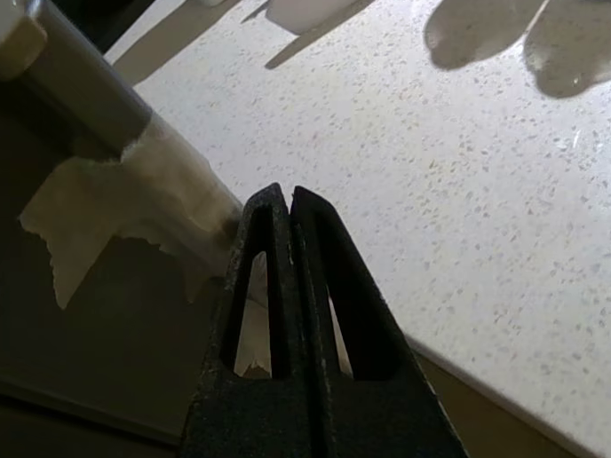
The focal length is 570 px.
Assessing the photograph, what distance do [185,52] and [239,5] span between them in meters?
0.072

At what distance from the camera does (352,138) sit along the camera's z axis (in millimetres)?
445

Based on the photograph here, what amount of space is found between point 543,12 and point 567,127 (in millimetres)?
103

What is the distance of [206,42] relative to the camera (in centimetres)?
56.4

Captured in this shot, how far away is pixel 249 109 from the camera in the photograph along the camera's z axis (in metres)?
0.499

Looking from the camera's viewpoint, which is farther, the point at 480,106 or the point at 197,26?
the point at 197,26

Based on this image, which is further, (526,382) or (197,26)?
(197,26)

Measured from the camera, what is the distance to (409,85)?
0.450 metres

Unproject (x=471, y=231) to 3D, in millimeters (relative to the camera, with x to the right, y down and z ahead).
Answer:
(103, 1, 379)

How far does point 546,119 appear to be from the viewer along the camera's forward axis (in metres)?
0.397

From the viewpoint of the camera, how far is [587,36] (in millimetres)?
414

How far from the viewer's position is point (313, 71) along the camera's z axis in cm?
49.3

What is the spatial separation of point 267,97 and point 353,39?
87 millimetres

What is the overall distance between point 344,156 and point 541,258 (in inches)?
6.15

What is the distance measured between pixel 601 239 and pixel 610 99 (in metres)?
0.098

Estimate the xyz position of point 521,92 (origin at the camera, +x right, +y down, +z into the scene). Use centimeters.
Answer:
(14.7, -9.4, 41.3)

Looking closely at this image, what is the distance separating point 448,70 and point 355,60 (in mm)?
79

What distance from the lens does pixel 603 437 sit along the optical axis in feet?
1.010

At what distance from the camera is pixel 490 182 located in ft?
1.282

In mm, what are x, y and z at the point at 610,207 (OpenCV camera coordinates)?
(177, -13, 358)
